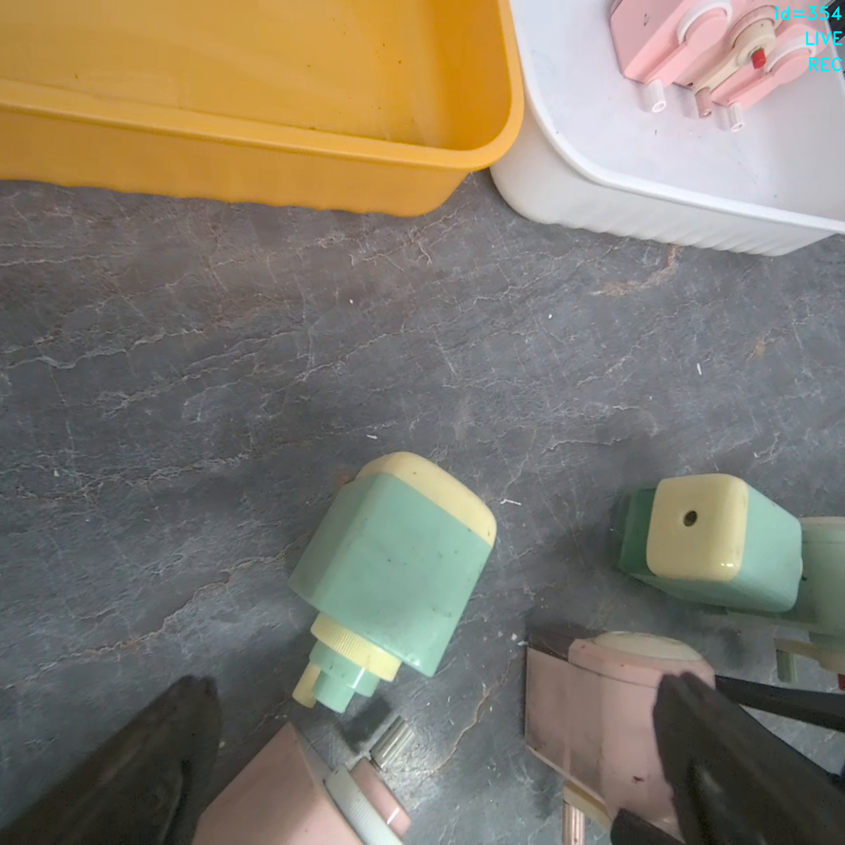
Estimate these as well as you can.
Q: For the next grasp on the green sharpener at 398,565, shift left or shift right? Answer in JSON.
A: {"result": "left"}
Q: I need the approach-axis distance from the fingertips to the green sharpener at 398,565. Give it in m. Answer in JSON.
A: {"result_m": 0.066}
